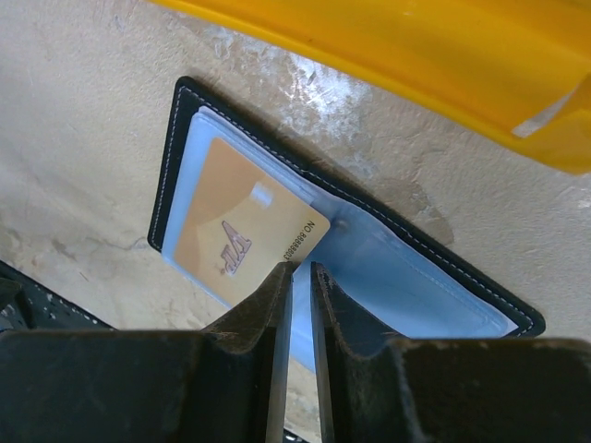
Is pixel (439, 95) set back farther from the camera than pixel (103, 110)?
=> No
Say how far pixel (232, 281) is from pixel (103, 110). Tell me briefly.
=> Looks like 9.8 cm.
Can you estimate how far pixel (425, 110) is from pixel (119, 195)? Tell me briefly.
=> Roughly 16.1 cm in a straight line.
Is pixel (378, 211) nearer the camera than pixel (425, 110) is?
=> No
